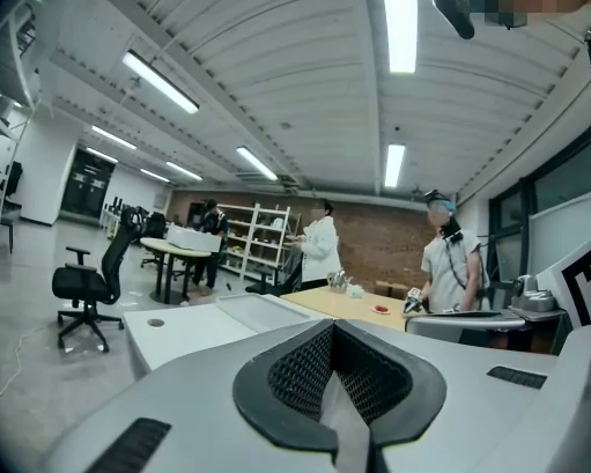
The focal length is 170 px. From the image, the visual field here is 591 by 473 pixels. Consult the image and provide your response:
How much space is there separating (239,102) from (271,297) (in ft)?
8.545

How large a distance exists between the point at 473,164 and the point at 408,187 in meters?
1.551

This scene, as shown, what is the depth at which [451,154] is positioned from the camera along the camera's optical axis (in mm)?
1784

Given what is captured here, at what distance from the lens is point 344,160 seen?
3.058m

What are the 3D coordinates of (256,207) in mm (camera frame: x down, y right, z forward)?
(-741, -1024, 4545)

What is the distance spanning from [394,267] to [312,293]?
9.766 ft

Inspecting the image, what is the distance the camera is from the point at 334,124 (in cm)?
216.2

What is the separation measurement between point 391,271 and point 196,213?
540.1 centimetres

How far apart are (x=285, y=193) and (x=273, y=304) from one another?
14.241ft

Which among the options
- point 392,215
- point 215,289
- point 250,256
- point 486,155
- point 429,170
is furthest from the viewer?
point 250,256

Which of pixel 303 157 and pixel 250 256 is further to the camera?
pixel 250 256

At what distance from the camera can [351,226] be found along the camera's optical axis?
13.386ft

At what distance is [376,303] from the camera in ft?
4.396

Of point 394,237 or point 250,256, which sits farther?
point 250,256

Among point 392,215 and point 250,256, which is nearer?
point 392,215

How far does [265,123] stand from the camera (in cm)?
254.3

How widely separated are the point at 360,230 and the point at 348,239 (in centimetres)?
35.8

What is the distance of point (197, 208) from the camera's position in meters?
4.863

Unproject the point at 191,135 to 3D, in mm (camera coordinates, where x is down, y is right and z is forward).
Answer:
(-2132, -2335, 3350)

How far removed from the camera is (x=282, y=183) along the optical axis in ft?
14.804

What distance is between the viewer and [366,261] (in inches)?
150.00

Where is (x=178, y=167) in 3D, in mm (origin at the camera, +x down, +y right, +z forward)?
(-1890, -3333, 4455)

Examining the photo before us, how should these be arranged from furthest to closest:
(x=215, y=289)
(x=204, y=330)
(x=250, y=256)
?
(x=250, y=256) → (x=215, y=289) → (x=204, y=330)
